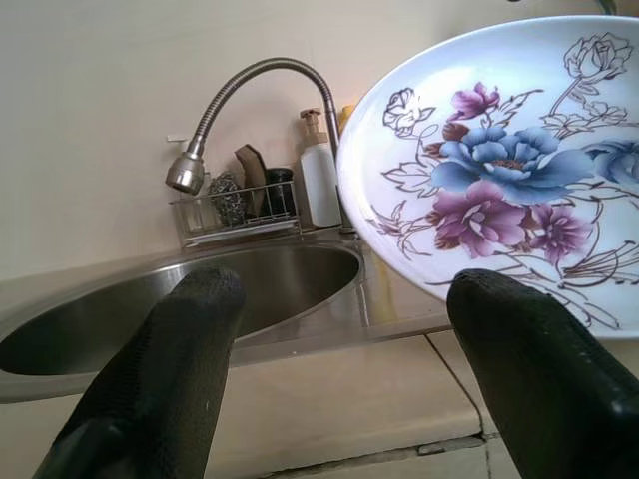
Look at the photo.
So how far away from us is the point at (x=167, y=327) in this picture, in millimetres? Roughly is fine. Tell me briefly. Roughly 71 mm from the viewpoint.
What distance is the point at (x=547, y=361) from the camera at, in millimetres? Roughly is fine. Tell me briefly. Roughly 65 mm.
Which is farther from the spot the photo was taken from, the point at (x=462, y=41) or the point at (x=408, y=355)? Tell me briefly. The point at (x=462, y=41).
How far does the point at (x=417, y=71) sit from the point at (x=408, y=355), in millimetres? Roughly is fine. Answer in a sentence. The distance is about 166 mm.
What is the distance between the camera and the point at (x=241, y=239), in millimetres? Roughly is fine. Tell me briefly. Somewhere near 676 mm.
What depth would a depth sensor at the camera report for the point at (x=417, y=71), in millimetres? Roughly is fine. Tell me briefly. Roughly 246 mm from the viewpoint.
